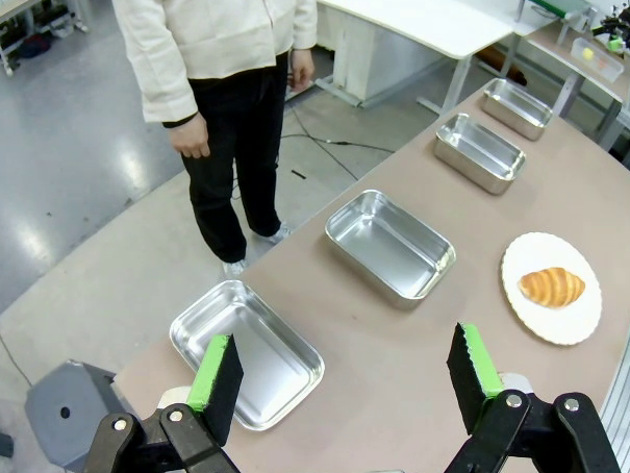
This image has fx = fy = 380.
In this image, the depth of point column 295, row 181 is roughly 1897 mm.
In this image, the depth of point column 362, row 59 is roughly 2093 mm.
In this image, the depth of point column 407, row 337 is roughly 524 mm.
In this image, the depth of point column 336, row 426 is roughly 447 mm.
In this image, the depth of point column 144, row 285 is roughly 1530 mm.
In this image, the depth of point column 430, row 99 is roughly 2400 mm.
